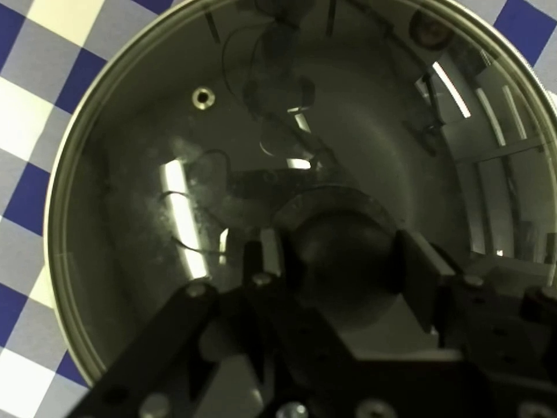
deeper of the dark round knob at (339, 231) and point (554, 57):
point (554, 57)
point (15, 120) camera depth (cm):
28.2
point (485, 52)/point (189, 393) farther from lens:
point (485, 52)
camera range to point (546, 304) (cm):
11.7
